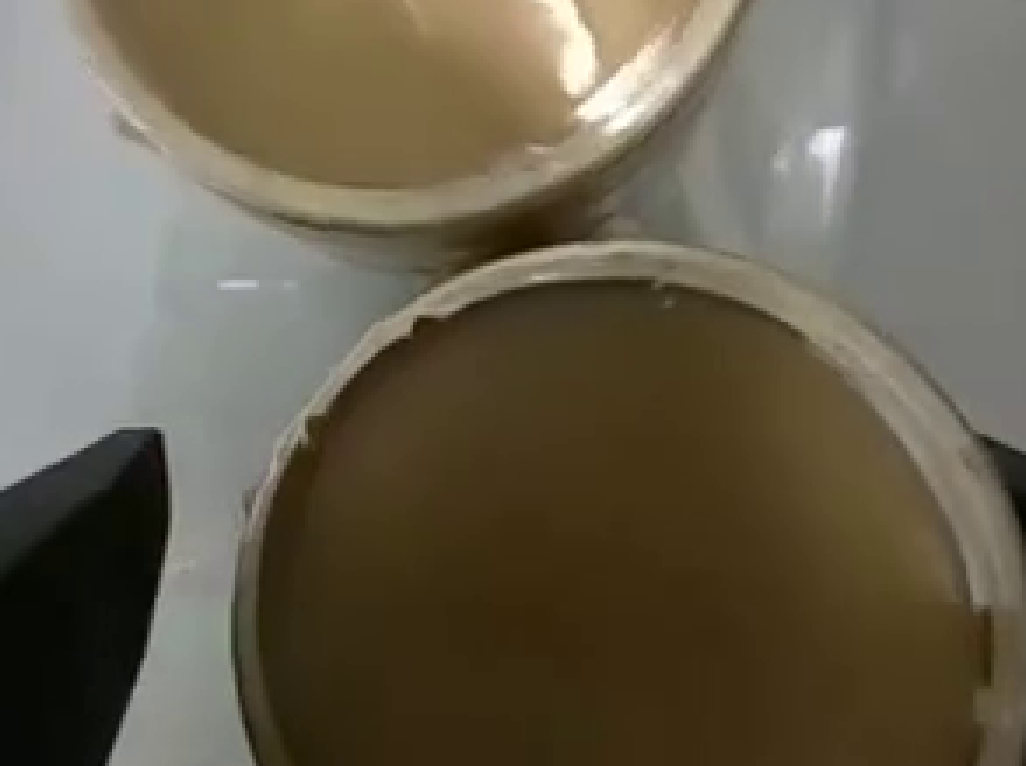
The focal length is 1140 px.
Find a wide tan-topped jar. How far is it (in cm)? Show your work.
Pixel: (632, 617)
Opposite edges: (239, 577), (1024, 577)
Apparent span = 1024 - 239 = 785 px
Actual span: about 5.6 cm
Distance from the camera = focal length * actual span / apparent span = 1140 * 5.6 / 785 = 8.1 cm
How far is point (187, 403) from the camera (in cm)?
20.8
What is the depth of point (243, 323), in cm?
20.7
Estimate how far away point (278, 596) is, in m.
0.087
